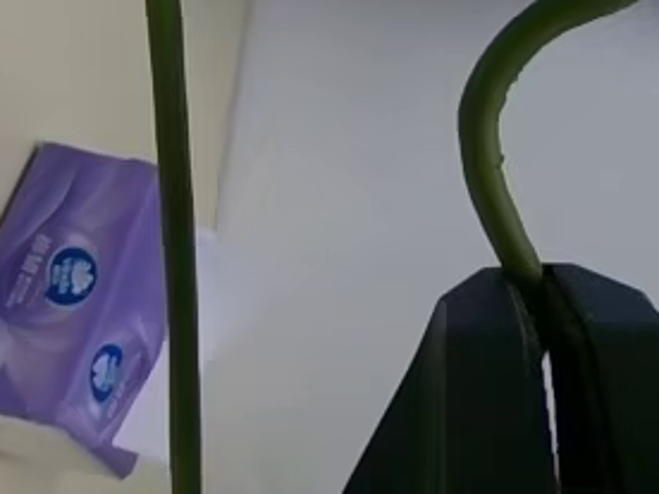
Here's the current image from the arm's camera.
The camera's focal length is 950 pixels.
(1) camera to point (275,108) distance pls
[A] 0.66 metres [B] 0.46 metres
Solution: [A]
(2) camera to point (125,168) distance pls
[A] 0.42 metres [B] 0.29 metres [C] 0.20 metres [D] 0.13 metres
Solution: [A]
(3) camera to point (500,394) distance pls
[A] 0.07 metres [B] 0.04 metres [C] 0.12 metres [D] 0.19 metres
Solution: [A]
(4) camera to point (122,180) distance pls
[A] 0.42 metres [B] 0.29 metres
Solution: [A]
